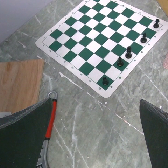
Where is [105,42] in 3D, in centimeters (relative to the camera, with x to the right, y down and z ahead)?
(7.2, -13.6, 49.1)

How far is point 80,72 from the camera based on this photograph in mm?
463

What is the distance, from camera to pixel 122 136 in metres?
0.36

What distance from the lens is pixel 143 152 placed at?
1.107ft

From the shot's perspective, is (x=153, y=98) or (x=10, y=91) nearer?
(x=153, y=98)

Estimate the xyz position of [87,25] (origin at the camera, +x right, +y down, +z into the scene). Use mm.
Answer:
(12, -207, 540)

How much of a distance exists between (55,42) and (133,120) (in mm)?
360

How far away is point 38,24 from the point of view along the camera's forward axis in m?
0.59

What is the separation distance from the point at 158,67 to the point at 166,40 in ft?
0.34

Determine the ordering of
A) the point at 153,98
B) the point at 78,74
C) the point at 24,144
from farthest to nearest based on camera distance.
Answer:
the point at 78,74, the point at 153,98, the point at 24,144

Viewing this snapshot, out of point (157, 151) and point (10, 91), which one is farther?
point (10, 91)

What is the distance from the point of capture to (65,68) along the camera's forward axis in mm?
484

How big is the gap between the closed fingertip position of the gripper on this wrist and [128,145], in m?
0.26

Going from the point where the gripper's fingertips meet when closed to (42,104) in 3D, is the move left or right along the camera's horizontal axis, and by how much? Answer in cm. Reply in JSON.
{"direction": "left", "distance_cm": 4.5}

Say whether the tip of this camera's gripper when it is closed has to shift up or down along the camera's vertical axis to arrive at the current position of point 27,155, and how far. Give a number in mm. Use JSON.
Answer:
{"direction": "down", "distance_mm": 29}

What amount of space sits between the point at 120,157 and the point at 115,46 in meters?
0.32

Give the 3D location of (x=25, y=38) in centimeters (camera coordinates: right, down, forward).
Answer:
(-21.0, -16.5, 57.5)

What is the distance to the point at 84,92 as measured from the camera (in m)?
0.43

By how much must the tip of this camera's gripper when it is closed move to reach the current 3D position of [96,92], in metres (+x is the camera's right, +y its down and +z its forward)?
(0.026, 0.005, 0.276)

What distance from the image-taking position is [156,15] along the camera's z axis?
1.627 ft

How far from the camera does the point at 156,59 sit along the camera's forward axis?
16.84 inches

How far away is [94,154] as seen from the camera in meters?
0.36

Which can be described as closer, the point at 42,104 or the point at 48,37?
the point at 42,104

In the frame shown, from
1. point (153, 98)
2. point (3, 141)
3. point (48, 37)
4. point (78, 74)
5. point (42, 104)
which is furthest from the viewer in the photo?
point (48, 37)

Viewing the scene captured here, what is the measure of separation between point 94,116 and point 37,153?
286 millimetres

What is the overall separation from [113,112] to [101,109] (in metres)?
0.03

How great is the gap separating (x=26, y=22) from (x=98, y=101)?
44.1 cm
